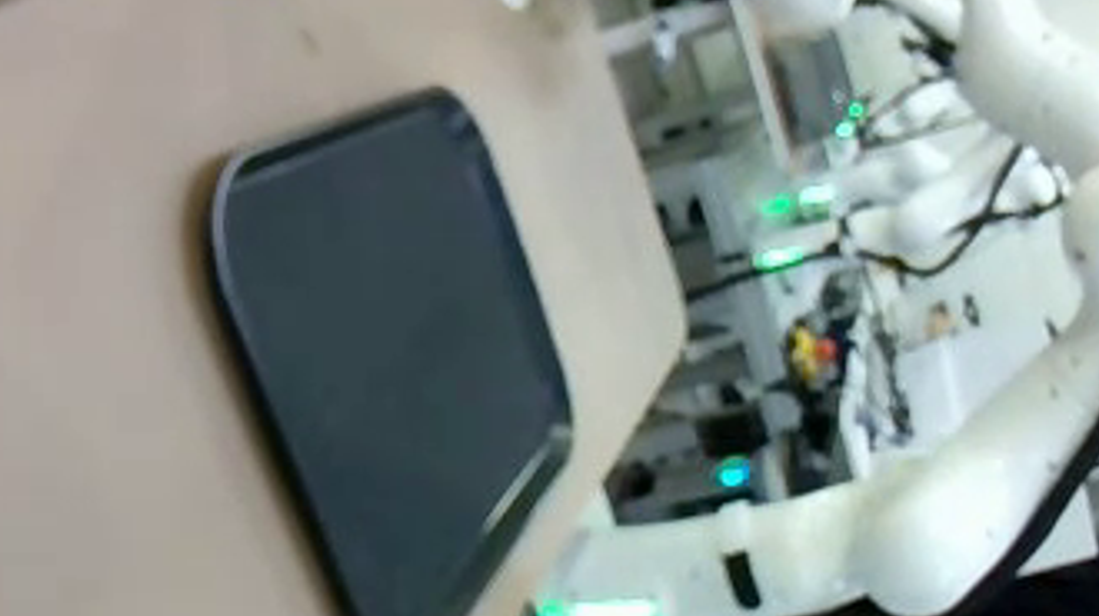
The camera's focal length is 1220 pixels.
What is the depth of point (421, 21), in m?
0.78
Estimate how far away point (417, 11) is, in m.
0.78
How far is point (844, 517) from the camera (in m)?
1.07
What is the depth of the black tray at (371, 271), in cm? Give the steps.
True span: about 26.4 cm
Opposite edges: (320, 131), (478, 590)
Span in pixels = sqrt((478 - 320)^2 + (590 - 131)^2) = 485 px
Depth = focal length * true span / span in pixels = 1220 * 26.4 / 485 = 66.4 cm
